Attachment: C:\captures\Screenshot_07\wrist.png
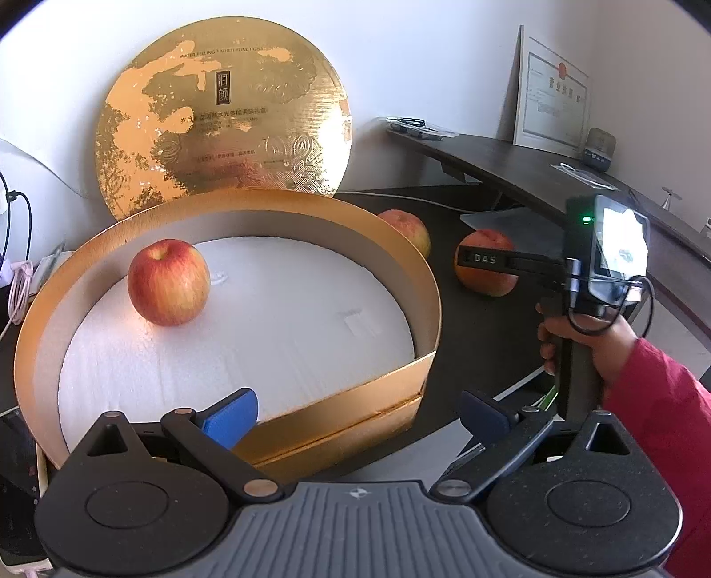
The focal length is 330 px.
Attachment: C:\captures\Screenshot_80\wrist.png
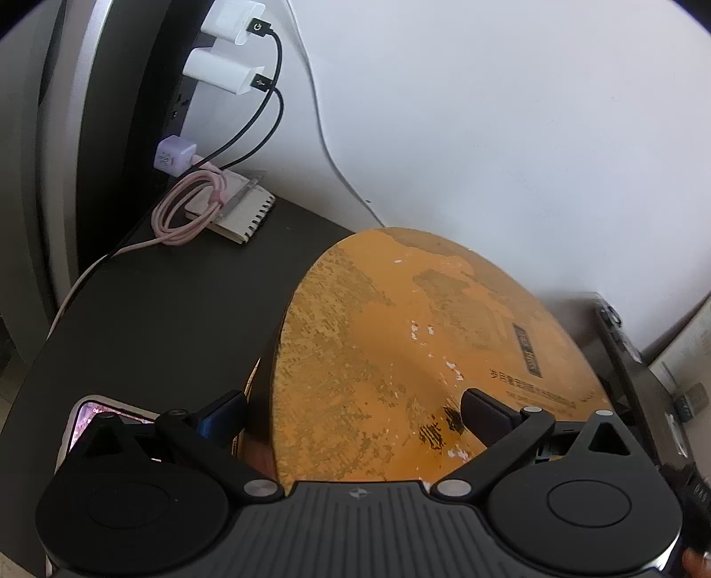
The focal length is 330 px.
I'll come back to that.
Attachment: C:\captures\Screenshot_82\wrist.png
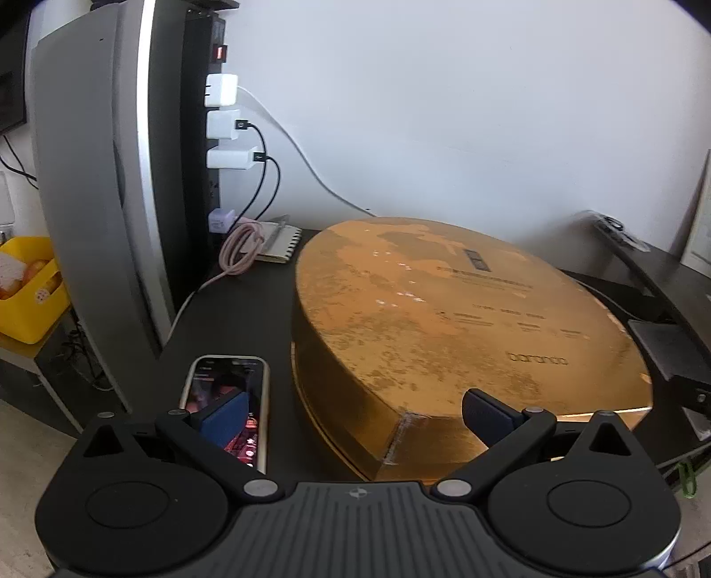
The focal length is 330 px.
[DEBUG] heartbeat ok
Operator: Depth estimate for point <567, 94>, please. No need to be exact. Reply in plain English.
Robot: Its depth is about 407 millimeters.
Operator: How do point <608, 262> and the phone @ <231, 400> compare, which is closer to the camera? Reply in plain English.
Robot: The phone @ <231, 400> is closer.
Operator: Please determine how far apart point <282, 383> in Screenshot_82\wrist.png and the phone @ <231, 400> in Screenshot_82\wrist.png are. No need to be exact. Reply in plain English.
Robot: Straight line: 195 millimeters.
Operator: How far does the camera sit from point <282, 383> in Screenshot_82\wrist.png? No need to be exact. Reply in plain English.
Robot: The depth is 305 millimeters.
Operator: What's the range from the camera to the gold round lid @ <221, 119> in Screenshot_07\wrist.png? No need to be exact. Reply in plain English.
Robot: That's 349 millimeters.
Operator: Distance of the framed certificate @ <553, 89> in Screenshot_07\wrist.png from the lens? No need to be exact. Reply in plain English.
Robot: 615 millimeters.
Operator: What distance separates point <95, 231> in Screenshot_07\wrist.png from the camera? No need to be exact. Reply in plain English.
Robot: 399 millimeters from the camera.
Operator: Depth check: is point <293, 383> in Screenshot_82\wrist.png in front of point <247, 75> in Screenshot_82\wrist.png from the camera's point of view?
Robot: yes
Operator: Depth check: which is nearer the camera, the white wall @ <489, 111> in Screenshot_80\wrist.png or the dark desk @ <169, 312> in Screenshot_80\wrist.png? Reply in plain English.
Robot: It looks like the dark desk is nearer.
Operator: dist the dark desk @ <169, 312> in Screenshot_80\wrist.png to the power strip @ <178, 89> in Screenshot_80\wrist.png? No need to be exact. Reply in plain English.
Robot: Estimated: 209 millimeters.
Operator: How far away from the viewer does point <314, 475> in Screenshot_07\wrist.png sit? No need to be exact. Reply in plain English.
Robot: Looks like 208 millimeters.
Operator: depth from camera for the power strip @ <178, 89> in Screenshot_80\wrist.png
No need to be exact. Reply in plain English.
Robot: Depth: 220 millimeters.
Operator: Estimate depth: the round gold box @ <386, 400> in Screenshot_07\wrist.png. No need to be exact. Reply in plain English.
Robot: Maybe 198 millimeters.
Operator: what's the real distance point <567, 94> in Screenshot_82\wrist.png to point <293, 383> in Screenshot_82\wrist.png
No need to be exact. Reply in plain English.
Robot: Around 637 millimeters.
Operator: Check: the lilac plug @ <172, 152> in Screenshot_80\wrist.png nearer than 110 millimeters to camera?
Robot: no
